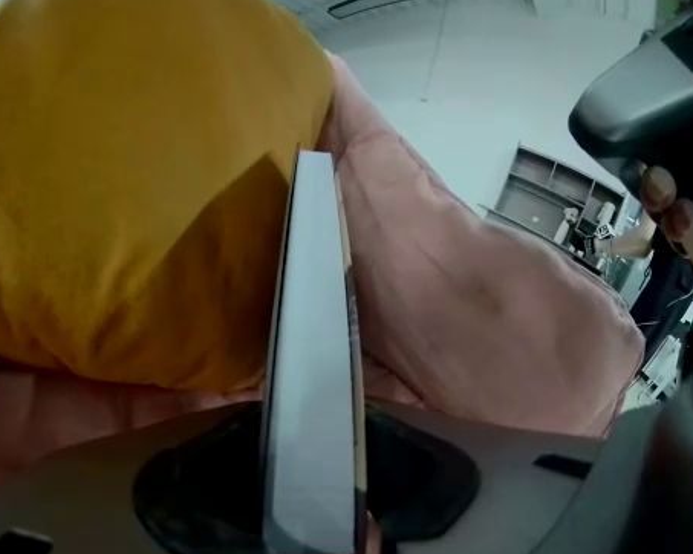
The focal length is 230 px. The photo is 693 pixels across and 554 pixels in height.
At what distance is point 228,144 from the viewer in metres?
0.14

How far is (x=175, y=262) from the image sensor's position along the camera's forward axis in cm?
12.0

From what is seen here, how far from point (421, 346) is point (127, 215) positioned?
0.23 metres

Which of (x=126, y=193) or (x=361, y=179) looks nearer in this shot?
(x=126, y=193)

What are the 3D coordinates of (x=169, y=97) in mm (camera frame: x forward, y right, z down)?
(97, -103, -115)

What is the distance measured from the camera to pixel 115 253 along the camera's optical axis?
0.09 m

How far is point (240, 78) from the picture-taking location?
14.1 centimetres

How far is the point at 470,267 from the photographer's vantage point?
178 millimetres

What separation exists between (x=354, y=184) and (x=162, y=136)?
20.9cm

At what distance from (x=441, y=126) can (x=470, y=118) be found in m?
0.29

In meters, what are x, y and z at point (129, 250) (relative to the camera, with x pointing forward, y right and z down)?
(0.093, -0.118, -0.017)

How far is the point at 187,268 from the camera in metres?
0.13

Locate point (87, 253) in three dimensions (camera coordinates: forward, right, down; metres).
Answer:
(0.074, -0.129, -0.014)

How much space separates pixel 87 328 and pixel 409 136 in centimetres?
282.1

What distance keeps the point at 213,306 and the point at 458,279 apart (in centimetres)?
18.8

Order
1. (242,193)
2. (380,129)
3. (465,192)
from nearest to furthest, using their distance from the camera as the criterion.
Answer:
(242,193)
(380,129)
(465,192)

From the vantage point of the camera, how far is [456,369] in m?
0.17

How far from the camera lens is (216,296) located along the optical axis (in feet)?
0.49

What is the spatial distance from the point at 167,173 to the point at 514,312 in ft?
0.81

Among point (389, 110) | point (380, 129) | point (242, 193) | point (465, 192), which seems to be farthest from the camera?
point (389, 110)

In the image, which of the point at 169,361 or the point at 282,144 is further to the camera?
the point at 282,144

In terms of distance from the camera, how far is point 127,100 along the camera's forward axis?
7.7 centimetres

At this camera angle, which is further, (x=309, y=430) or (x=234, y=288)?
(x=234, y=288)
